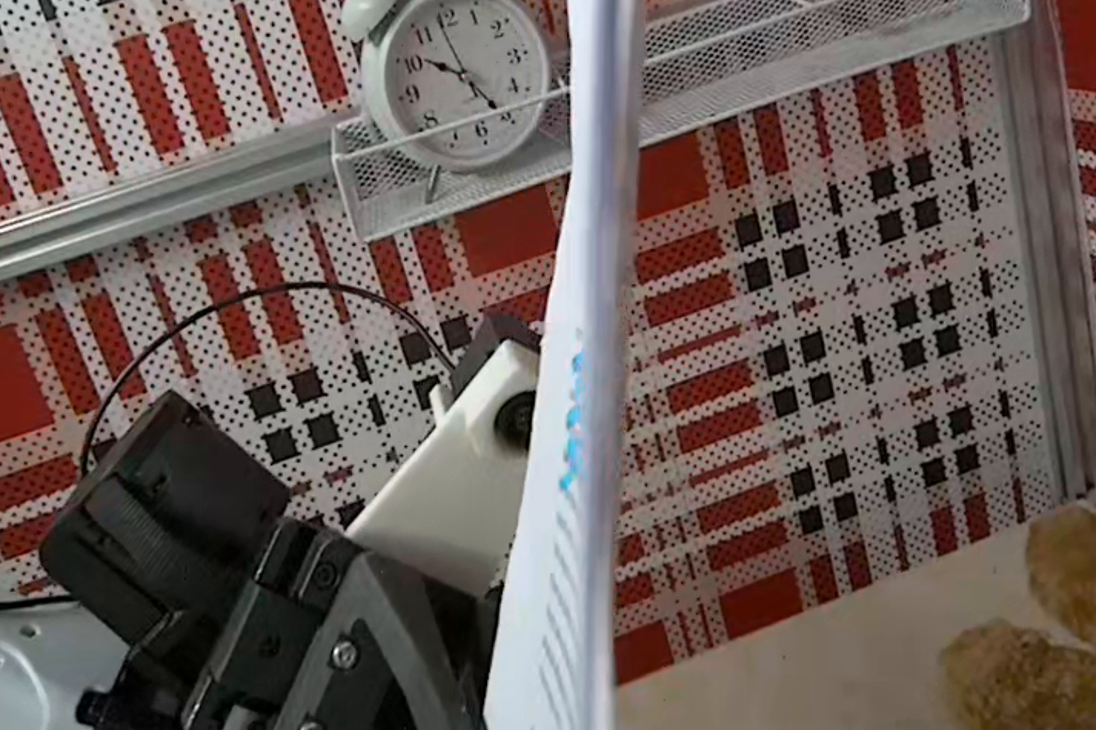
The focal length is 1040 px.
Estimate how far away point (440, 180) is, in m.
0.647
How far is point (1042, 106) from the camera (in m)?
0.767
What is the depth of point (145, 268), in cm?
69.6
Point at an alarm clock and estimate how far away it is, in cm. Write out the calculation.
Position in the image: (457, 57)
Endpoints: (360, 83), (540, 30)
Span in pixels = sqrt((540 - 360)^2 + (83 - 30)^2) = 188 px
Actual span: about 11.1 cm
Depth = focal length * actual span / span in pixels = 1040 * 11.1 / 188 = 61.4 cm
